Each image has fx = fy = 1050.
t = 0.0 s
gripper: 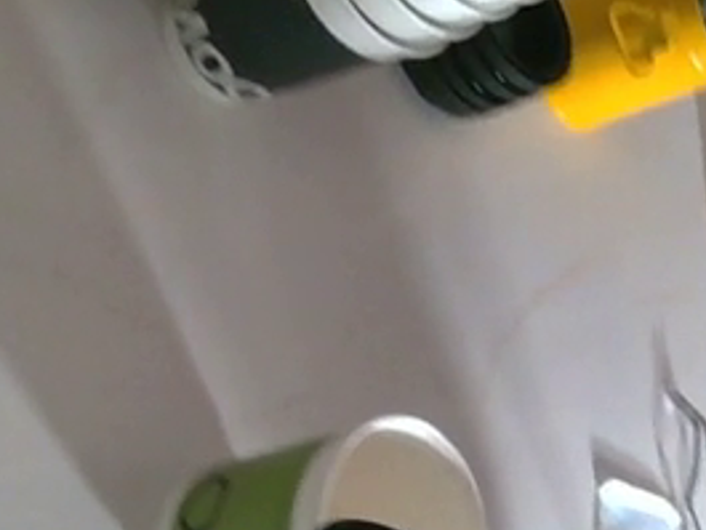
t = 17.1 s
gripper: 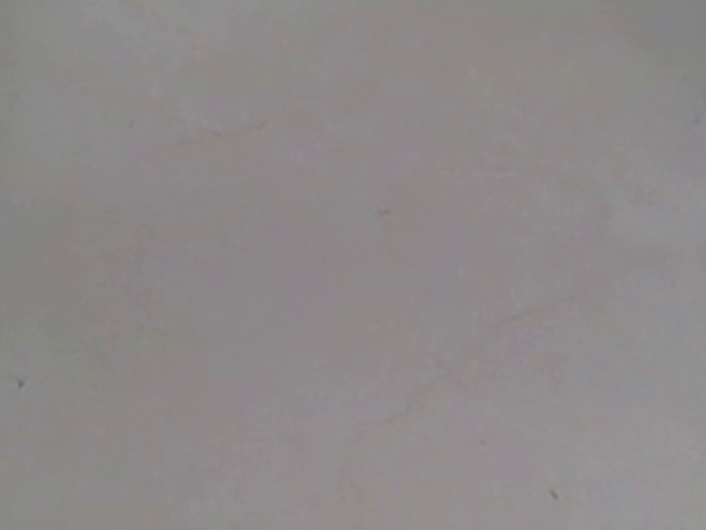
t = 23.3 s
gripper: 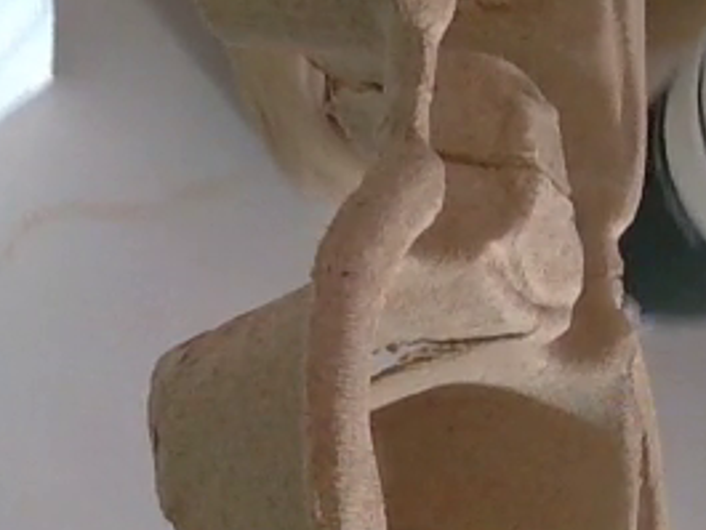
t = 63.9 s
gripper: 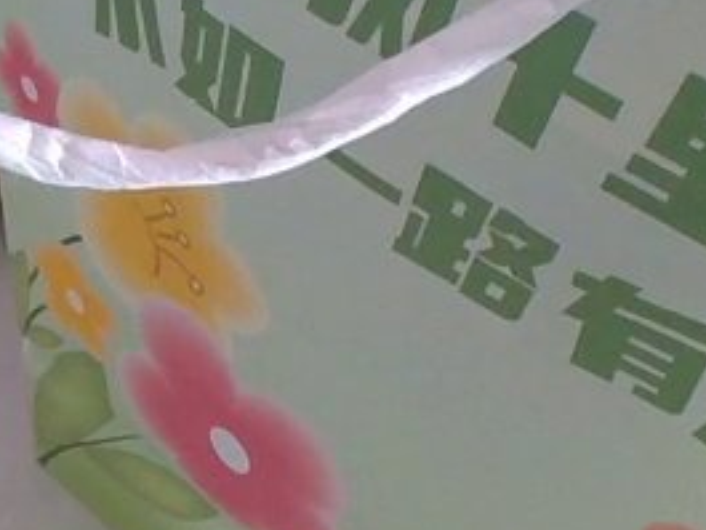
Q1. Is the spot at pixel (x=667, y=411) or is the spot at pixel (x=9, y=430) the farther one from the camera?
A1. spot at pixel (x=9, y=430)

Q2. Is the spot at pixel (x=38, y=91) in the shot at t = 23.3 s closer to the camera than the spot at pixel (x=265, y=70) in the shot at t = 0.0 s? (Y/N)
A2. Y

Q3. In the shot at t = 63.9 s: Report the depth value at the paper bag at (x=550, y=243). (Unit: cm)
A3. 13.7

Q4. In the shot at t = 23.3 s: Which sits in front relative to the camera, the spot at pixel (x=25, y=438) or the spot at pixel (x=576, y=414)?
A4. spot at pixel (x=576, y=414)

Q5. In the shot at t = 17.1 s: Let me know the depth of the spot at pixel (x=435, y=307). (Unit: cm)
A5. 29.2

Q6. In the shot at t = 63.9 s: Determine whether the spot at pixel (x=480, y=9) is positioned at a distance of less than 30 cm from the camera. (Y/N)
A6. Y

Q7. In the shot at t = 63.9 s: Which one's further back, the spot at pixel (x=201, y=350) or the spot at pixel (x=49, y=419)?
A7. spot at pixel (x=49, y=419)

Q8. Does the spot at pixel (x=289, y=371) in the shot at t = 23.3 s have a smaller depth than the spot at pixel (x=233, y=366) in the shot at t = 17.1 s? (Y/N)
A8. Y

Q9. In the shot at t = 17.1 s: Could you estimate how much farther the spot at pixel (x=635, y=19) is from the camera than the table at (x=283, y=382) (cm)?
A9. 8.5

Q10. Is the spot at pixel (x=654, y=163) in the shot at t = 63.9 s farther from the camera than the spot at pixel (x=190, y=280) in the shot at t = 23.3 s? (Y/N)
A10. N

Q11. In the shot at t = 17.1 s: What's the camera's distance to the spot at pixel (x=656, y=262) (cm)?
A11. 32.1

